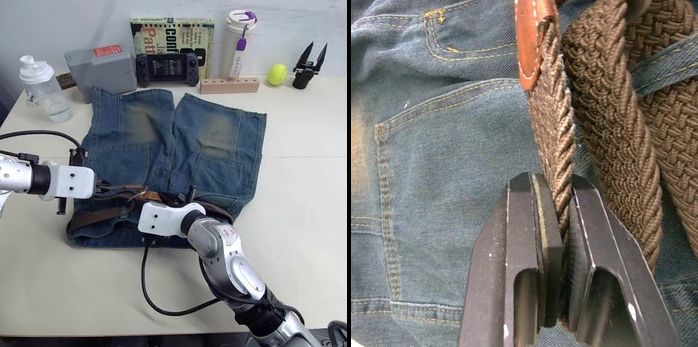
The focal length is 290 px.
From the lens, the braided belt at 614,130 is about 0.091 m away.
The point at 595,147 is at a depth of 0.099 m.
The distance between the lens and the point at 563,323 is 0.073 m.
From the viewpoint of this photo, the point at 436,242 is 0.168 m away.
